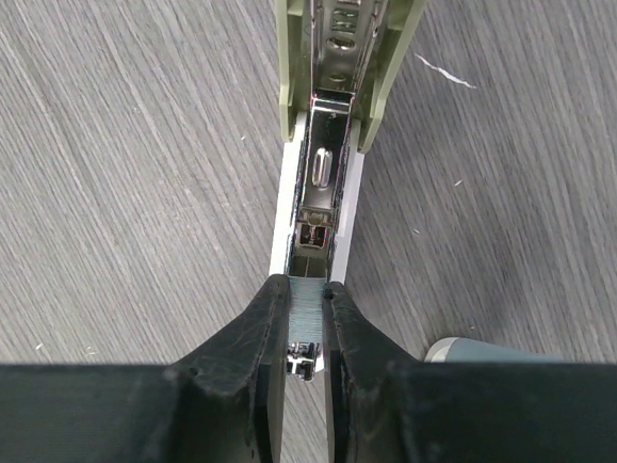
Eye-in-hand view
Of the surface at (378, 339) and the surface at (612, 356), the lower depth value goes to the surface at (378, 339).
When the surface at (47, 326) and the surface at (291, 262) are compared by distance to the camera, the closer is the surface at (291, 262).
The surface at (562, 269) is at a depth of 19 centimeters.
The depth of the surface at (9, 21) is 17 centimeters.
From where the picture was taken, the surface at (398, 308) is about 19 centimeters away.
